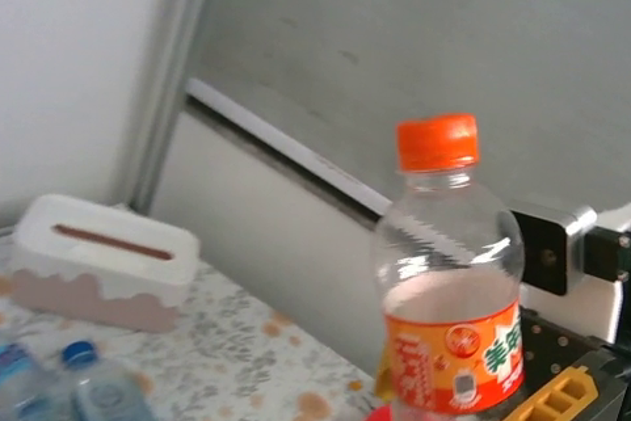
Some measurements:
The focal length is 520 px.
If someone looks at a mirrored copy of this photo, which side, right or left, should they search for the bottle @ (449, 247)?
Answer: left
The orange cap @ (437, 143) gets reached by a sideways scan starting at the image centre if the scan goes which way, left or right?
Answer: right
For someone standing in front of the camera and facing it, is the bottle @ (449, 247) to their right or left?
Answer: left
